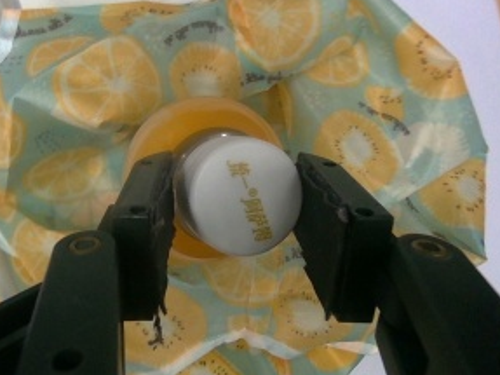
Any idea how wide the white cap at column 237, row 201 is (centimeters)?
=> 3.1 cm
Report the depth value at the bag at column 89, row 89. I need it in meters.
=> The camera is 0.158 m from the bag at column 89, row 89.
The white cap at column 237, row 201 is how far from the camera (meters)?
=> The camera is 0.089 m from the white cap at column 237, row 201.
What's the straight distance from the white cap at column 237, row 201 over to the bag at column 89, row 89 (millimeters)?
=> Looks like 96 mm.
